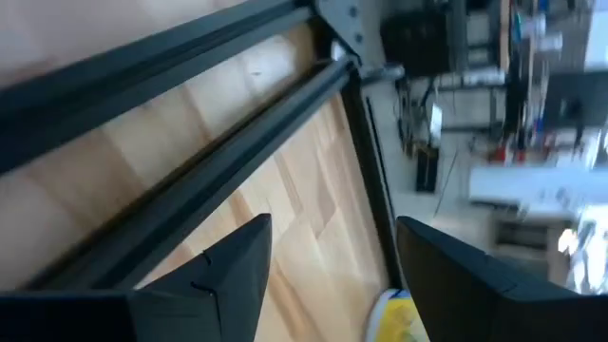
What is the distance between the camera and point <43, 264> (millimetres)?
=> 101 millimetres
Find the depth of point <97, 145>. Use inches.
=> 4.4 inches
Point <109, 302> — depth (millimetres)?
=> 35 millimetres
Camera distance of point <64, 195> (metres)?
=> 0.105 metres
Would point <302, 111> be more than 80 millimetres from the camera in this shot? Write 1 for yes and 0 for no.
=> 1
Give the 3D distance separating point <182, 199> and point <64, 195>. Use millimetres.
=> 39 millimetres
